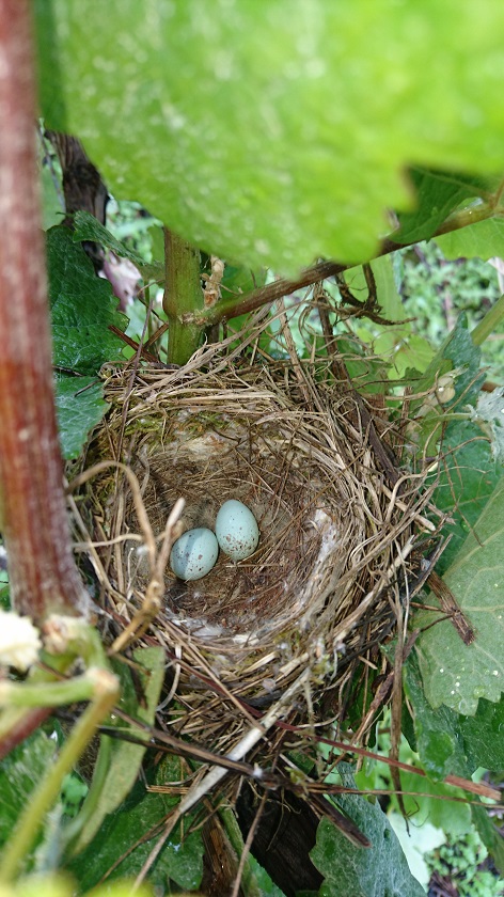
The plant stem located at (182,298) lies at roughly 0.320m from the camera.
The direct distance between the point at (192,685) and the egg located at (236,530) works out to 0.096m.
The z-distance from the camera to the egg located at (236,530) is 0.394m.
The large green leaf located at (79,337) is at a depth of 0.339m.
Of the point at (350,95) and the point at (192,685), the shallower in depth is the point at (350,95).
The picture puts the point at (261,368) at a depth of 0.361m.
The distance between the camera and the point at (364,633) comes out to 0.313m.
